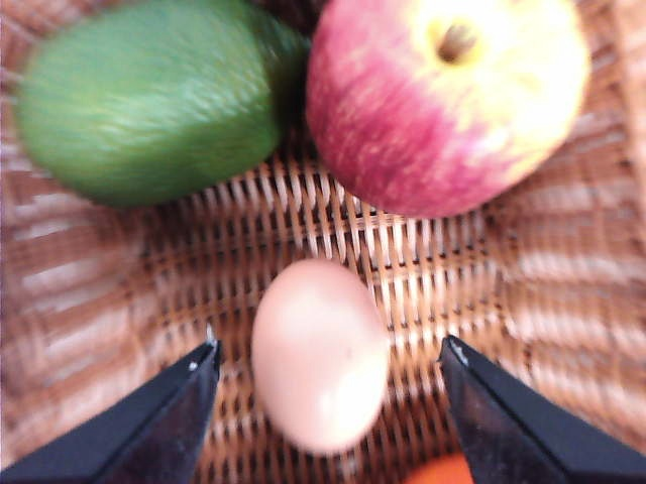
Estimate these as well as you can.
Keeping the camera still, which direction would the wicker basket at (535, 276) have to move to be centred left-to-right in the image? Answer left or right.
left

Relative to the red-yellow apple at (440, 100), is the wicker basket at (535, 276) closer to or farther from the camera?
farther

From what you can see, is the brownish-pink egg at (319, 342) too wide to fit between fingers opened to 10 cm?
no

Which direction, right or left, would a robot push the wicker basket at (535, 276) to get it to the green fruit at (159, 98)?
left

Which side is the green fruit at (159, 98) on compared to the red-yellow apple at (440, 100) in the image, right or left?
left

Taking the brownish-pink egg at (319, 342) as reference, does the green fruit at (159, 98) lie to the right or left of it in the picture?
left

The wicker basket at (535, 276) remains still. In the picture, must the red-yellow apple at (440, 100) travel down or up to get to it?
down

